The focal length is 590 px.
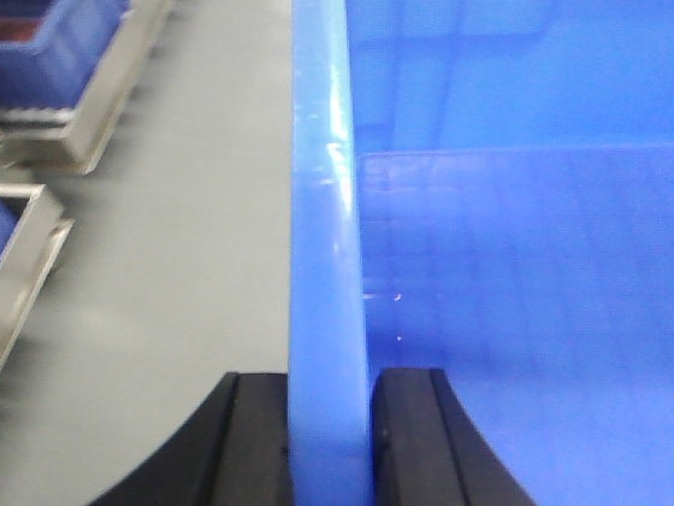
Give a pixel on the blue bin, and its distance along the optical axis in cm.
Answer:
[530,336], 27.2 cm

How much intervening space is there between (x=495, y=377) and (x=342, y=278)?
0.211 meters

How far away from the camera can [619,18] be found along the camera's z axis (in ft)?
0.956

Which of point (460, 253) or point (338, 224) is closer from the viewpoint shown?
point (338, 224)

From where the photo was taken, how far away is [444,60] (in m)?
0.298

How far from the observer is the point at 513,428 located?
0.292 meters

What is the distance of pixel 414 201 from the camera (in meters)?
0.334

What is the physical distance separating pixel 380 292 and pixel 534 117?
0.121 metres

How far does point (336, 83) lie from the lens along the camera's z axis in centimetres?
11.9

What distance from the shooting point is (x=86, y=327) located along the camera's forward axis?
1034mm

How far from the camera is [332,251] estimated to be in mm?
101

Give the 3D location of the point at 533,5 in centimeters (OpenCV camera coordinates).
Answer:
(9.3, -11.7, 28.3)

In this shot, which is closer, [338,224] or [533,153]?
[338,224]

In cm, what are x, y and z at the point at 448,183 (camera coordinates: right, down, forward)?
(6.1, -3.8, 32.6)

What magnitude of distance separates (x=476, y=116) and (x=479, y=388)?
14.1 centimetres

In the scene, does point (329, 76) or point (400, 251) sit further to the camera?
point (400, 251)

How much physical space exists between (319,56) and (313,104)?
0.014m

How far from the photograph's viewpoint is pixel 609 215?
0.319 metres
